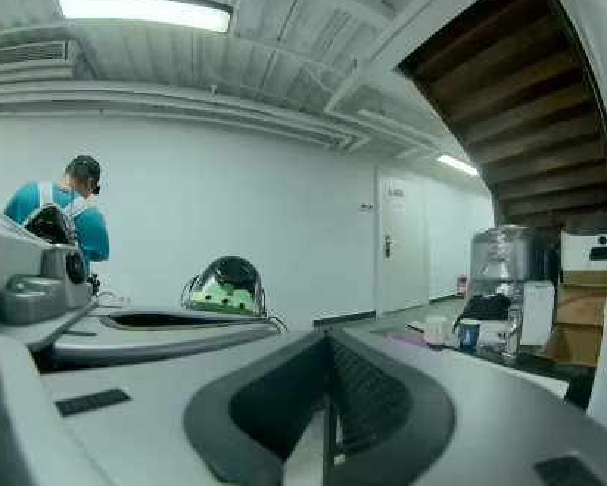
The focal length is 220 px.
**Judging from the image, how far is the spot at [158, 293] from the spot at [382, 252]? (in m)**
The spot at [382, 252] lies at a distance from the spot at [158, 293] of about 2.70m.

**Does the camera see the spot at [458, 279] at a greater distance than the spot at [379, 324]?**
Yes.

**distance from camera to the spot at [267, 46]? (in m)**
From where the picture was taken, the spot at [267, 46] is about 1.30m away.

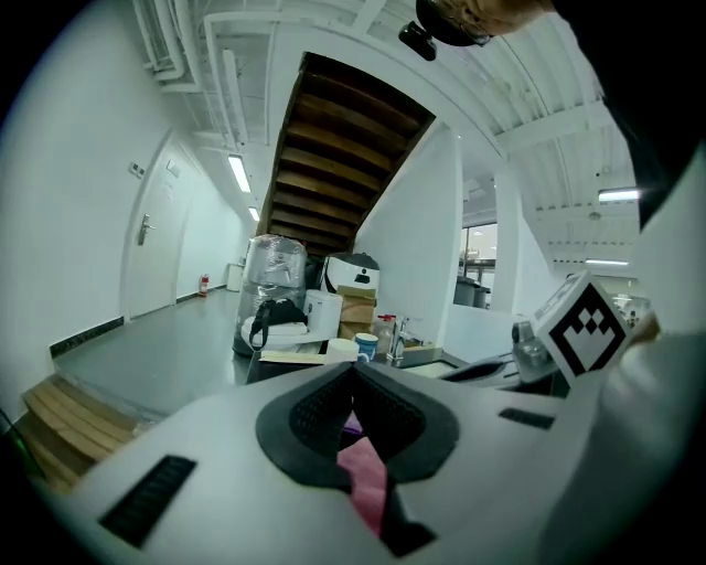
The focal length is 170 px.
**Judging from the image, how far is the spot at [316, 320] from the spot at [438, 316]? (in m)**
The spot at [438, 316] lies at a distance from the spot at [316, 320] of about 0.89m.

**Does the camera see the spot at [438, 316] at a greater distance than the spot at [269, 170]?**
No.

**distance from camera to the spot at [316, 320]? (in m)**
From where the picture was taken, the spot at [316, 320] is about 1.17m away.

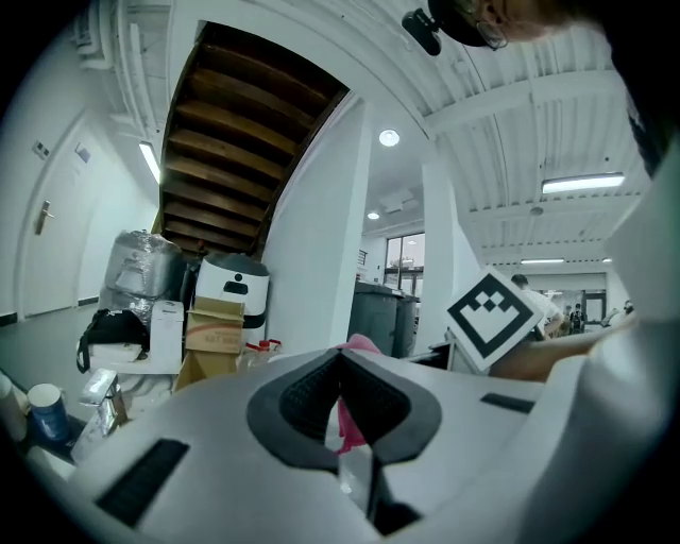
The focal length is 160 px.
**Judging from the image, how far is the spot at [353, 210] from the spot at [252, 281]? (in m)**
The spot at [252, 281] lies at a distance from the spot at [353, 210] of about 0.85m.

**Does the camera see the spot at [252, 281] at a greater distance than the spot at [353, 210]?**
Yes.

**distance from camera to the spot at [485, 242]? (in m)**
From where the picture was taken, the spot at [485, 242] is about 2.97m away.

